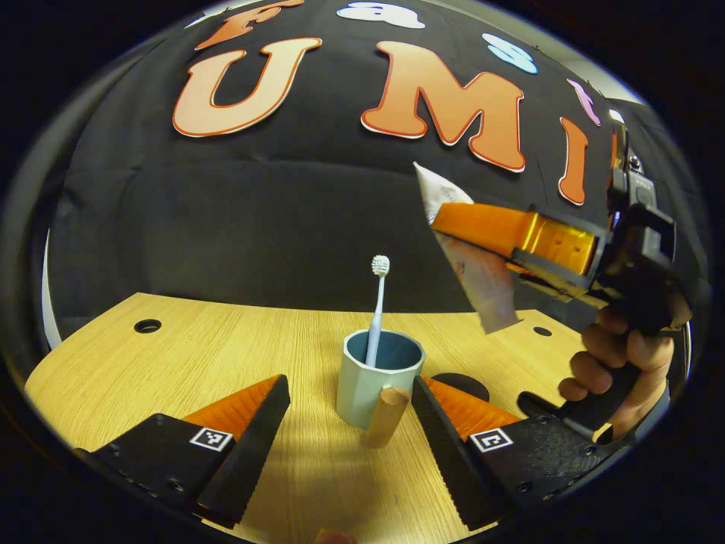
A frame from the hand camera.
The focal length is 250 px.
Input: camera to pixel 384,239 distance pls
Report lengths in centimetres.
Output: 45.8 centimetres
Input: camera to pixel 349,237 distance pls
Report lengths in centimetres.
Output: 44.7 centimetres
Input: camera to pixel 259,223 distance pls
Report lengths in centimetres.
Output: 40.8 centimetres
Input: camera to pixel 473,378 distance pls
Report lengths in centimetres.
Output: 30.7 centimetres
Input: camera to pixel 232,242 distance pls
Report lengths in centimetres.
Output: 41.3 centimetres
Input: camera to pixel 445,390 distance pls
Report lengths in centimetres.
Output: 12.4 centimetres
